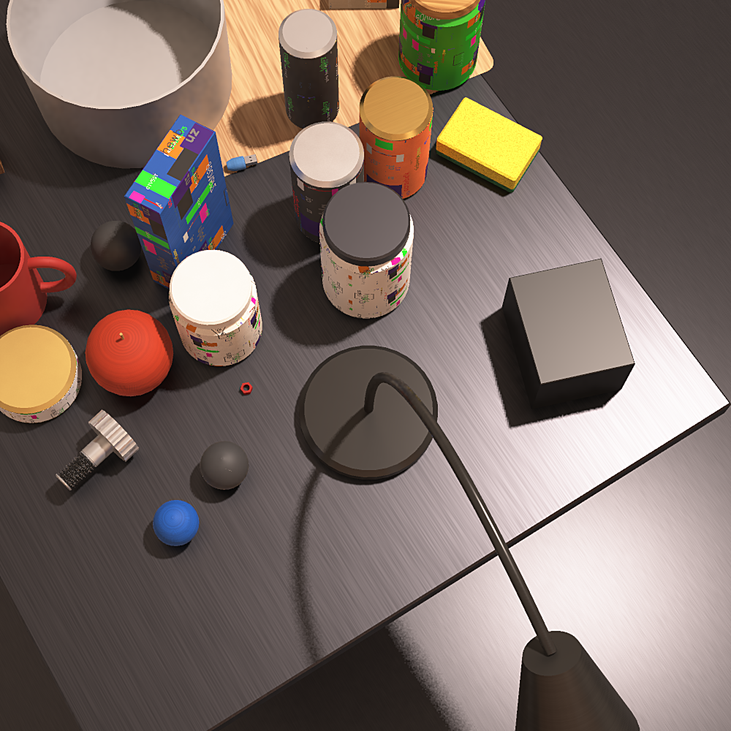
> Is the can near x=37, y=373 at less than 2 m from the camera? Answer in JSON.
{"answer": true}
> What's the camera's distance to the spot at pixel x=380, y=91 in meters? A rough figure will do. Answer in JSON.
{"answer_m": 1.2}
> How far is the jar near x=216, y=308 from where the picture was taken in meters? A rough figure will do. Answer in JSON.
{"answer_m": 1.2}
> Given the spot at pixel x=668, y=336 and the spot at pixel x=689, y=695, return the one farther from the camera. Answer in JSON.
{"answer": "spot at pixel x=689, y=695"}
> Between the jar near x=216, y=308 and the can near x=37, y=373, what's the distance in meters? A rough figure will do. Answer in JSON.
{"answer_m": 0.2}
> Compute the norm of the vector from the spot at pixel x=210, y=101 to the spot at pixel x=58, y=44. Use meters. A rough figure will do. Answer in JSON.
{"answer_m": 0.2}
